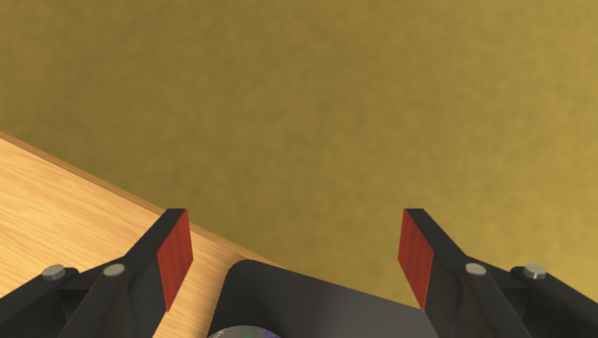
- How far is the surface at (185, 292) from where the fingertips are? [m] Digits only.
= 0.119
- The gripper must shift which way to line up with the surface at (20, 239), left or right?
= left
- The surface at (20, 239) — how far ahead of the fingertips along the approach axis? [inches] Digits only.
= 3.1
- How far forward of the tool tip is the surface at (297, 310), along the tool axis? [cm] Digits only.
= 5.1
